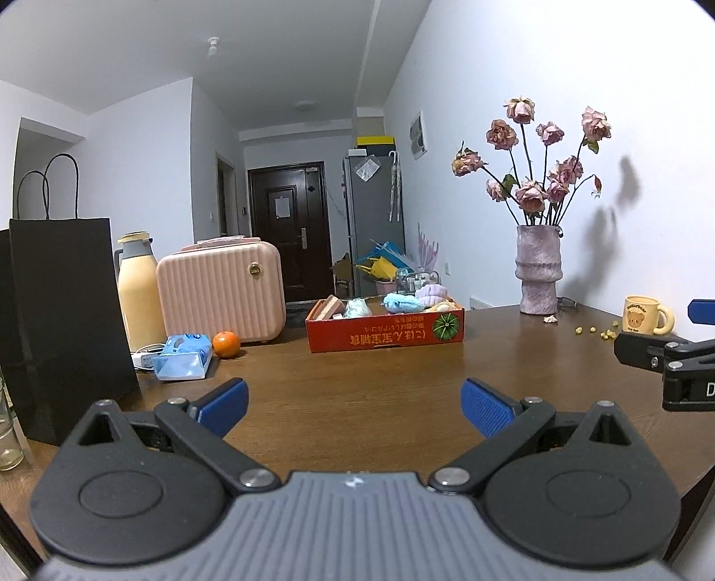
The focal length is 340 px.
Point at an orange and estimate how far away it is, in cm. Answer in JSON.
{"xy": [226, 344], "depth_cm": 68.4}
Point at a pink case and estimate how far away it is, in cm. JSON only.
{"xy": [221, 293], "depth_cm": 73.8}
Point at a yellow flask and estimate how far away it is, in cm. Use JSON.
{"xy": [140, 295], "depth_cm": 72.6}
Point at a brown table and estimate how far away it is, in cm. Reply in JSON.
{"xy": [358, 385], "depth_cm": 53.0}
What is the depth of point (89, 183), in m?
2.494
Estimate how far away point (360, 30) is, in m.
2.125
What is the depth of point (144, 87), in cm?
232.5
